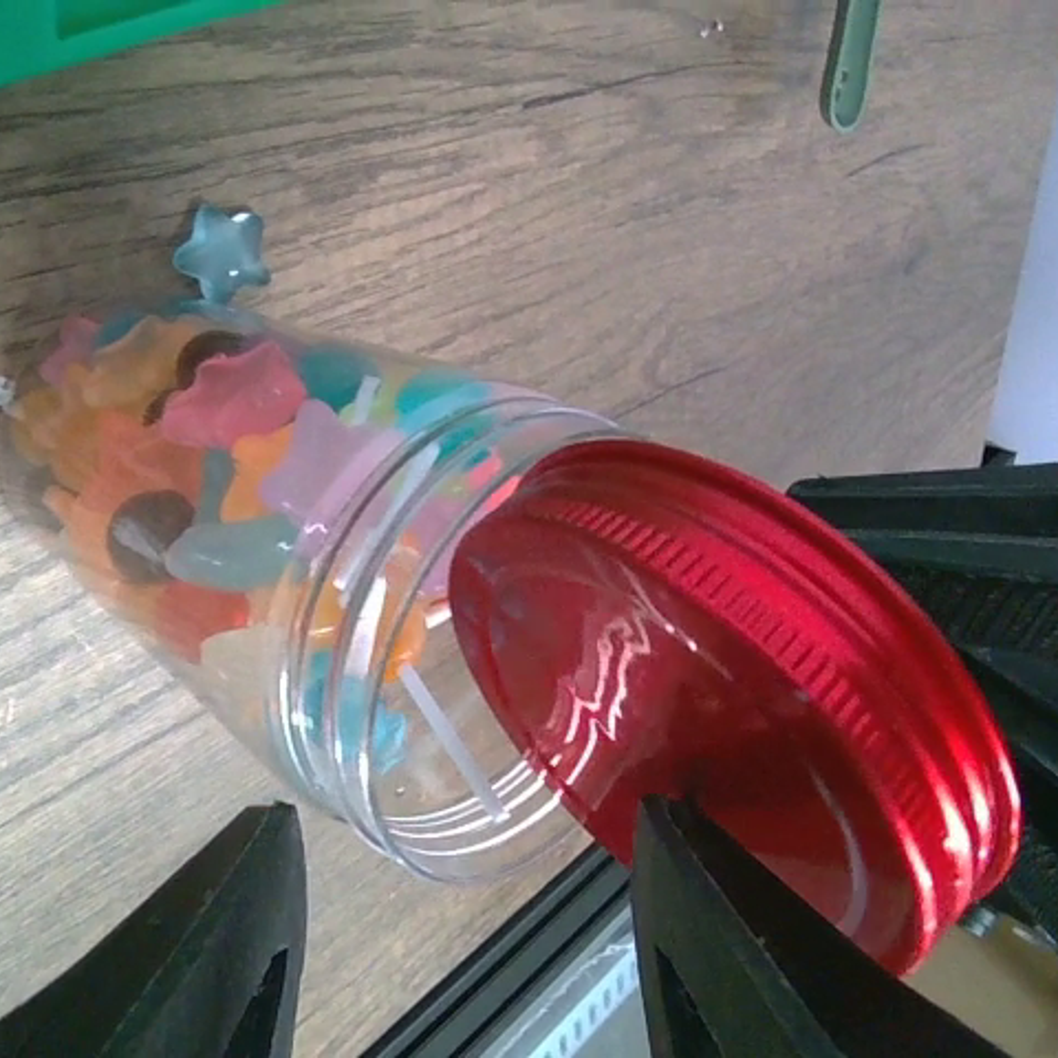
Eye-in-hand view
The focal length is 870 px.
Compared to 4 centimeters, is the red lid wider? Answer: yes
how far between the jar near <492, 618> and the red lid near <673, 633>
(in cm) Answer: approximately 2.6 centimeters
